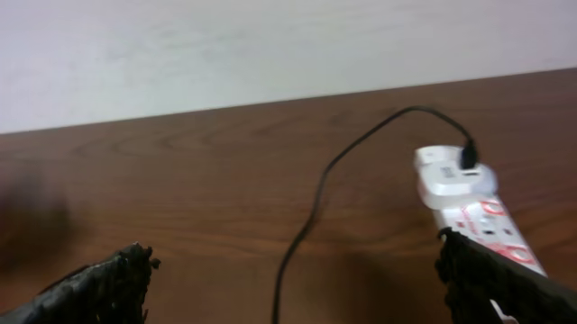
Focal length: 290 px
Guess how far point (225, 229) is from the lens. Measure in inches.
15.0 in
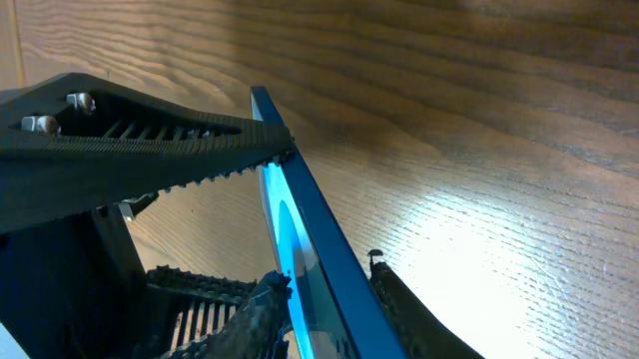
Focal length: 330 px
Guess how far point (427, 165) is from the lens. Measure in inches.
7.0 in
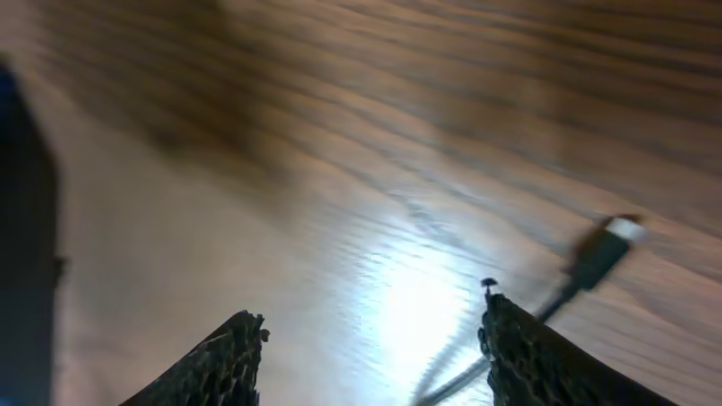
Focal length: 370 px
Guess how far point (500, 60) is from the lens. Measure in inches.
5.4 in
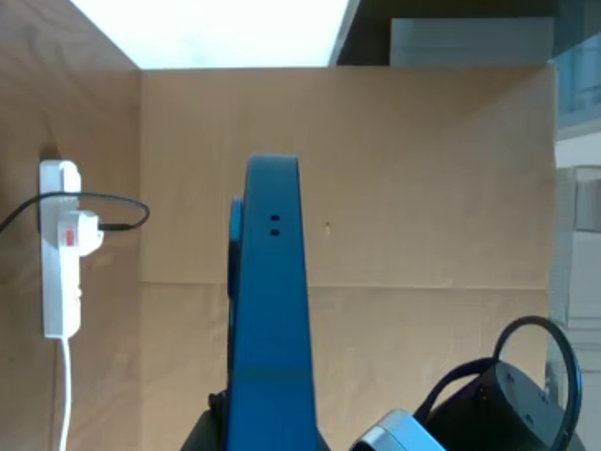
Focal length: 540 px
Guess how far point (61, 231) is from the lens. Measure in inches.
22.6 in
